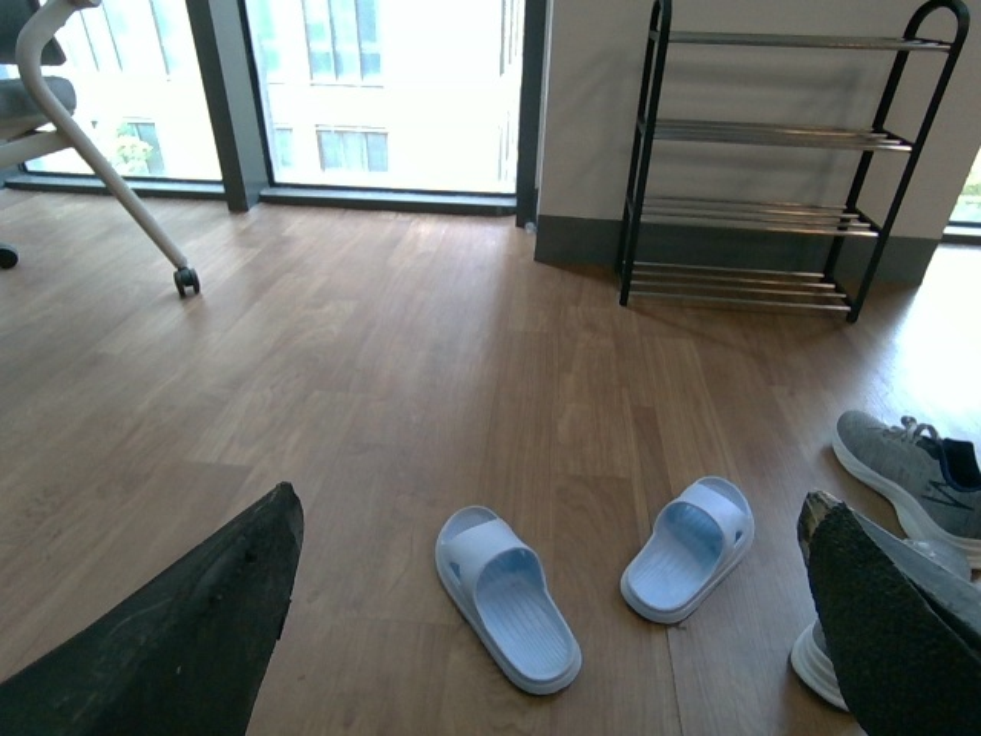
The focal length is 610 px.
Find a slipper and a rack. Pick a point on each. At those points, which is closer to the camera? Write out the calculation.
Slipper: pixel (492, 575), depth ≈ 65.2 cm
Rack: pixel (816, 292), depth ≈ 131.2 cm
Compare the depths: 65.2 < 131.2
Answer: slipper
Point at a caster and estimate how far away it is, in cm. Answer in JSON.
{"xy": [186, 276], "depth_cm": 132.4}
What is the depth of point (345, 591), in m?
0.669
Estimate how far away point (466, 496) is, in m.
0.789
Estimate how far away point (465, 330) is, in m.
1.180
